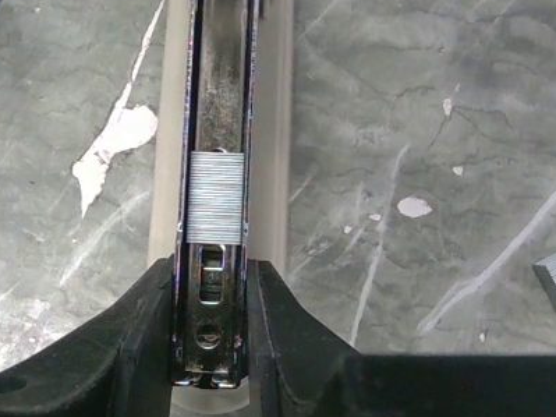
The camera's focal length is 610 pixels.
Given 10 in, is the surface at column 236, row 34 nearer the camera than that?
Yes
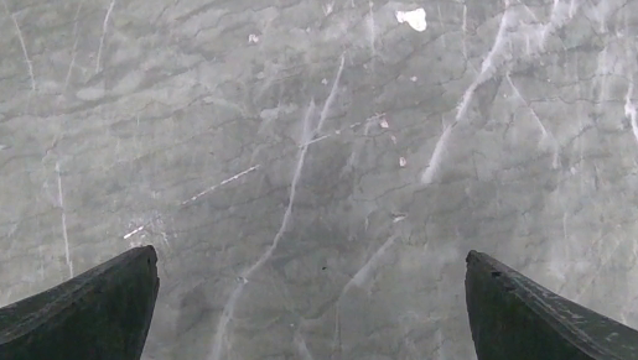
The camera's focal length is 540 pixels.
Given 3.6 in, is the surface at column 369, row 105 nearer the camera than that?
No
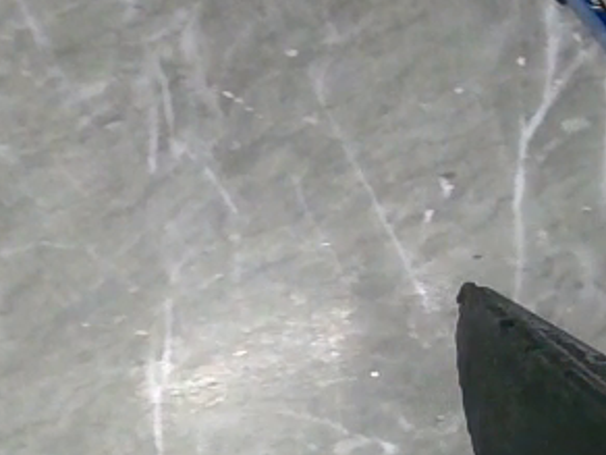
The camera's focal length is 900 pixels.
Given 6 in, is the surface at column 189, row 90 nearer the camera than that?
No
